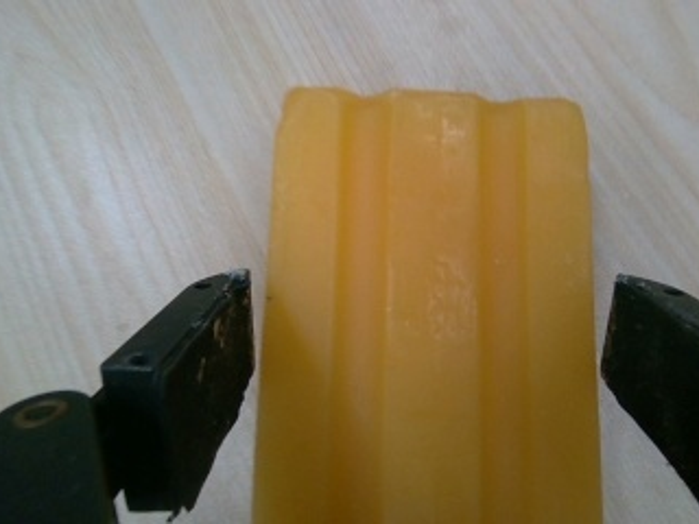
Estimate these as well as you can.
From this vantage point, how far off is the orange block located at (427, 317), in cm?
about 10.5 cm
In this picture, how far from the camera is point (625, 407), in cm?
about 8.6 cm
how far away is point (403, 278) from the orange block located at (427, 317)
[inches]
about 0.4 in
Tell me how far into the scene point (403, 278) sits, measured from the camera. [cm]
about 10.6 cm
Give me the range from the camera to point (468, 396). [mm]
about 103 mm
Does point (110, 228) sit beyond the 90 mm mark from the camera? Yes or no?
yes
